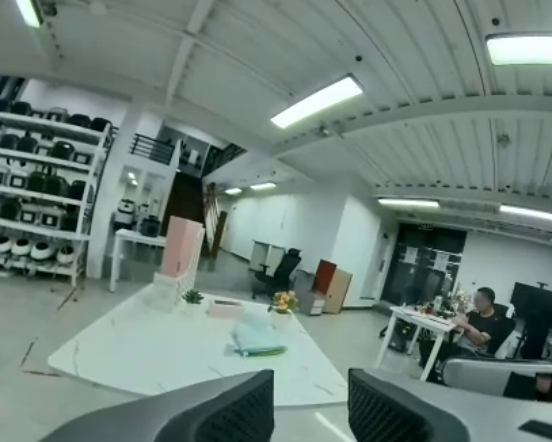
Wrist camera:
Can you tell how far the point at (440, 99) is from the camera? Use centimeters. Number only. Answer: 157.8
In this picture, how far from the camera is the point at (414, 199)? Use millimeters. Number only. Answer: 3188
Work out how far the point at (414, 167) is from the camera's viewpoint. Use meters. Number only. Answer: 2.961
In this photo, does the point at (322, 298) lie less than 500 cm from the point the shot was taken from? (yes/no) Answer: yes
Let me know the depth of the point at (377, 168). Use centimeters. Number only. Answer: 348.8
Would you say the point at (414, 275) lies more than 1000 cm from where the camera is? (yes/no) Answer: no
